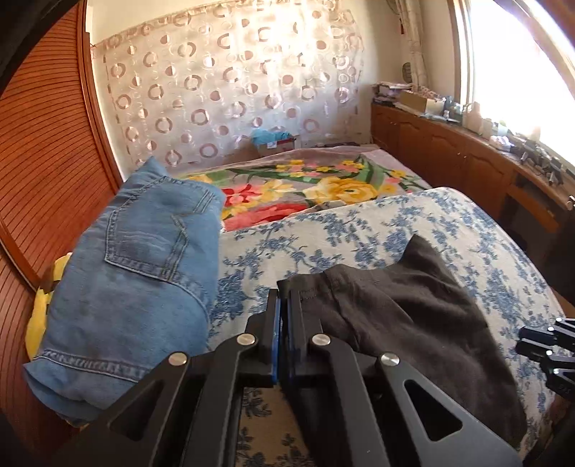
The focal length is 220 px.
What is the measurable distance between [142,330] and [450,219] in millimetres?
425

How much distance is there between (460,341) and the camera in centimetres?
14.7

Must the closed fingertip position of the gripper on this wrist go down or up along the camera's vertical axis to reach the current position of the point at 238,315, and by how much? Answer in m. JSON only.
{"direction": "down", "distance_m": 0.045}

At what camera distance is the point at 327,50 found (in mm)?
1354

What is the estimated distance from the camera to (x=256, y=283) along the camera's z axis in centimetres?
24.8

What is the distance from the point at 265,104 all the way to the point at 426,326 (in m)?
1.93

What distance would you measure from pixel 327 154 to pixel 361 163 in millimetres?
210

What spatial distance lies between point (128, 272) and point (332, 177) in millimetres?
1014

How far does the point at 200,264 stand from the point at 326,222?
20.1 centimetres

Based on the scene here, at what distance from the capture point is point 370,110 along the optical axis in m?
1.79

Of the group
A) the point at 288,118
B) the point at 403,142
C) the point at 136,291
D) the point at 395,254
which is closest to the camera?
the point at 136,291

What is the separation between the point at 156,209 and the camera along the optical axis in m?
0.20

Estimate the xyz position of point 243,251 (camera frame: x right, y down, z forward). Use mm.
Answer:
(-57, 17, 291)

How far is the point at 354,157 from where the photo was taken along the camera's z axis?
3.935 feet

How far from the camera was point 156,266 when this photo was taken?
0.15 meters

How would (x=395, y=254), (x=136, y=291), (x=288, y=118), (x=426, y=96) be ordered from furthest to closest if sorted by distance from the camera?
(x=288, y=118) → (x=426, y=96) → (x=395, y=254) → (x=136, y=291)

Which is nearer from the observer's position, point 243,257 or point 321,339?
point 321,339

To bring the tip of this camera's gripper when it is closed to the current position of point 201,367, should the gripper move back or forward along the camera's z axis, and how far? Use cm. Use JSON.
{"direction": "back", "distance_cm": 6.4}

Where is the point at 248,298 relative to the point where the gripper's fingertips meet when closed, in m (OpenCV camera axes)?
(-0.041, 0.030, 0.102)

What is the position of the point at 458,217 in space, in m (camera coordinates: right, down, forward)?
(0.302, -0.037, 0.302)

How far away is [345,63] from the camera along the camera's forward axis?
144.9cm

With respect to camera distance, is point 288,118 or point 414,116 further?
point 288,118

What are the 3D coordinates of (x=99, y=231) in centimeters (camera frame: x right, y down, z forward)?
(-18.7, -0.7, 16.2)

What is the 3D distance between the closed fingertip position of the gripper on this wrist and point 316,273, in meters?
0.11

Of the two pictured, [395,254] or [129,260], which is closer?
[129,260]

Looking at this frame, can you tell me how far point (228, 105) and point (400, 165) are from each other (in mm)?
1397

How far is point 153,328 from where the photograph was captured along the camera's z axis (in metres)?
0.11
